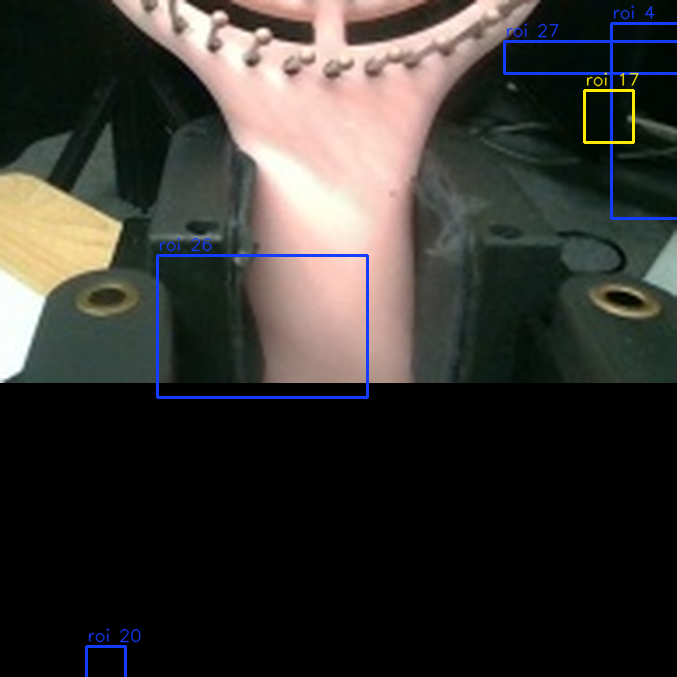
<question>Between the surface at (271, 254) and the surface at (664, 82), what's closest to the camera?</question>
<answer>The surface at (271, 254).</answer>
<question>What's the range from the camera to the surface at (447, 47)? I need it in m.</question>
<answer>It's about 0.083 metres away.</answer>
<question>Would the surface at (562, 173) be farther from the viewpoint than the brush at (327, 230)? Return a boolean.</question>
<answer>True</answer>
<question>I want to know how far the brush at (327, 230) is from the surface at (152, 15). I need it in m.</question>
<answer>Estimated: 0.031 metres.</answer>
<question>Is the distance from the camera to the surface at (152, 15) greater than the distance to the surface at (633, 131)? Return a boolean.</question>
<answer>False</answer>
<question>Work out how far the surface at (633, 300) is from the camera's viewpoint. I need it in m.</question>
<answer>Somewhere near 0.074 metres.</answer>
